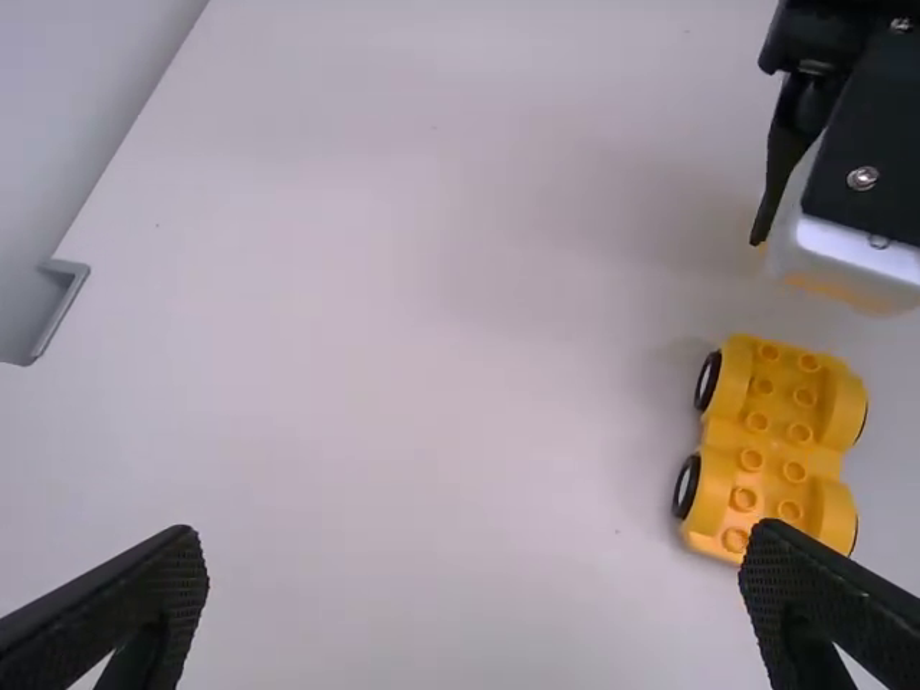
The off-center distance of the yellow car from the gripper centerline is 13 cm right.
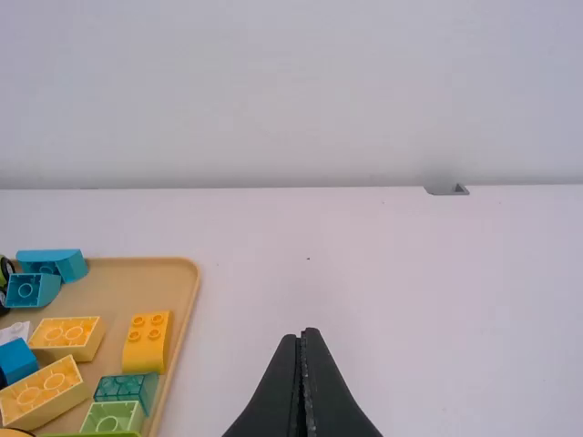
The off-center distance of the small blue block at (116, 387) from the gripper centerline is 13 cm left.
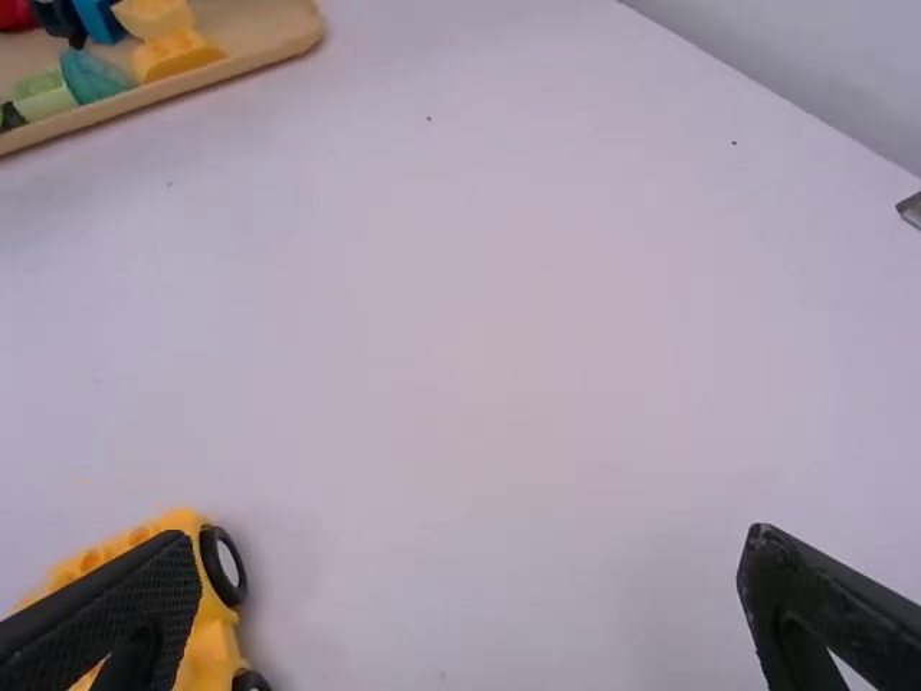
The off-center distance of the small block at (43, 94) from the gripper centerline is 26 cm left.
